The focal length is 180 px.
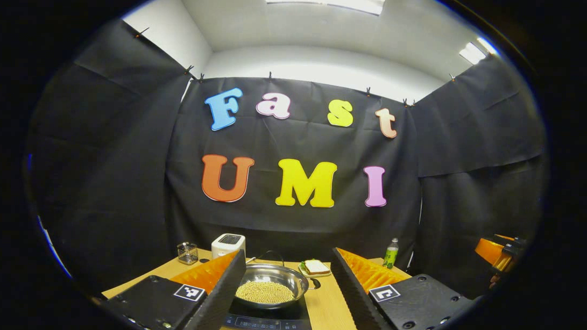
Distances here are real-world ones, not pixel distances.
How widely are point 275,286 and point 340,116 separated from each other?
3.697ft

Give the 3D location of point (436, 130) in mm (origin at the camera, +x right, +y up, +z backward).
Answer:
(1024, 305, -895)

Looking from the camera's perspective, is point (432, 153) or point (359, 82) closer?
point (432, 153)

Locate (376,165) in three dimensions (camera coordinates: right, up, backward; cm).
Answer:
(53.4, 0.1, -101.1)

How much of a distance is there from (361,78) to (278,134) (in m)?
1.11

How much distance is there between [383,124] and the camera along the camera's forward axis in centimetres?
107.9

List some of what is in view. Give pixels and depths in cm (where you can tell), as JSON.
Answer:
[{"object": "table", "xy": [330, 315]}, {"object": "flat dark induction cooktop", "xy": [268, 320]}, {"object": "pot", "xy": [271, 282], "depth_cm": 46.8}]

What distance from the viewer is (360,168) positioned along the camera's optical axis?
3.312 ft

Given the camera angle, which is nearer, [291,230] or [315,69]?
[291,230]

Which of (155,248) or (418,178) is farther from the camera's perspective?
(418,178)

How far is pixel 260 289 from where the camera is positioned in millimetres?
417

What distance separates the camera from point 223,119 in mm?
1022

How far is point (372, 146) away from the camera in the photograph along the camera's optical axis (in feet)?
3.41

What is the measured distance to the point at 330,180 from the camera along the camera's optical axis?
0.98 meters

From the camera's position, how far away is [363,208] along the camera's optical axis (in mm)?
934

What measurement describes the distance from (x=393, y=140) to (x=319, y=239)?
2.950ft

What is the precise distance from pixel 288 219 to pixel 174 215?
718mm

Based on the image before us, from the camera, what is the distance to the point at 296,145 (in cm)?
102.9
